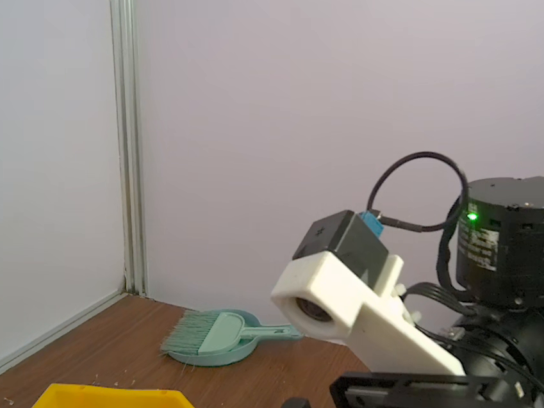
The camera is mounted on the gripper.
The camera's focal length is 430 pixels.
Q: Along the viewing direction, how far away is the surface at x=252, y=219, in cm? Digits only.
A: 75.8
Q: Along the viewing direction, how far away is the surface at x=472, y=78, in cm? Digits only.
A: 57.6
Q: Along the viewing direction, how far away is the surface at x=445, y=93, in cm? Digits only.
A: 59.4
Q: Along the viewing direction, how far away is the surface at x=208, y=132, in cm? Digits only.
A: 75.5
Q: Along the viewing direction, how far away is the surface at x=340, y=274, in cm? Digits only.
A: 17.6
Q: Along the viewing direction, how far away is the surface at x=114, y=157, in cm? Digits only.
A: 80.3
